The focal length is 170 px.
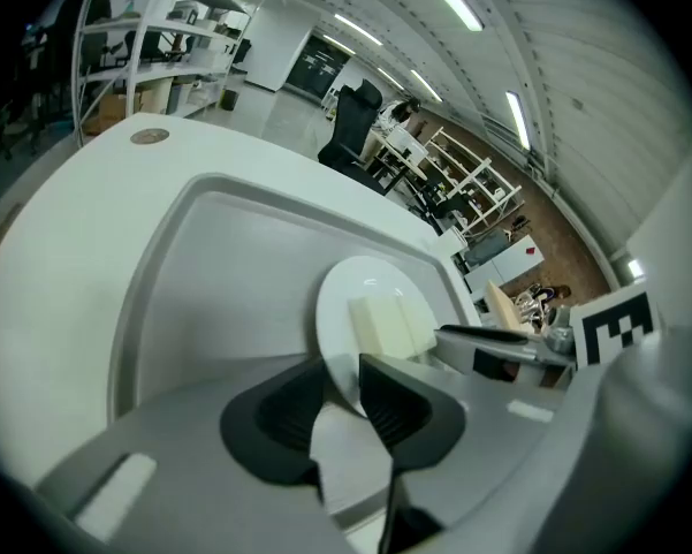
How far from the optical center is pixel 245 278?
0.088 metres

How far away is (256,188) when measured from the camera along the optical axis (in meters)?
0.112

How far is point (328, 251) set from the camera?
134 millimetres

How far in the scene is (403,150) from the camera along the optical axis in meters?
1.357

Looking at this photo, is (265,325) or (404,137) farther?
(404,137)

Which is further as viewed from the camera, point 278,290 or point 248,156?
point 248,156

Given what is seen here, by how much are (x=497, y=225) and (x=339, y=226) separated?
3.326 m

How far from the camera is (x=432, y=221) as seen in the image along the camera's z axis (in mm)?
2759

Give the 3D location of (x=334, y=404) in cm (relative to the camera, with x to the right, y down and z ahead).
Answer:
(-0.7, 7.9, 9.3)

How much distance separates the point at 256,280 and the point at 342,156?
0.973 metres

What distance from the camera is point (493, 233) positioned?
2.096m

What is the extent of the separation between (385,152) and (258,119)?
1598 millimetres

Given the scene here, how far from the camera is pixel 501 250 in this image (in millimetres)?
2045

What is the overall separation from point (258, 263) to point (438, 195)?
3.215 metres

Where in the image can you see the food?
(390, 325)

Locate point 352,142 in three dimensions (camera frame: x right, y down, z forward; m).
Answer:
(0.047, -0.877, 0.959)

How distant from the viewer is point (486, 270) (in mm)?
2150

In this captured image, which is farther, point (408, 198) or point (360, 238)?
point (408, 198)
